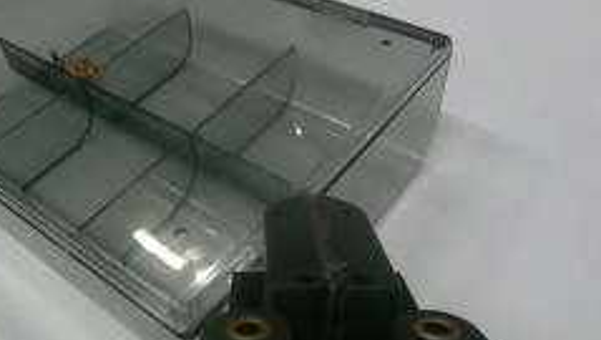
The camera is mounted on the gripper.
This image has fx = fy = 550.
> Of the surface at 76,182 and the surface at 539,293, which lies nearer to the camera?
surface at 539,293
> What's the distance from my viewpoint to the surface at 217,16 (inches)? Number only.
9.3
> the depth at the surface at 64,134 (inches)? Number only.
8.4
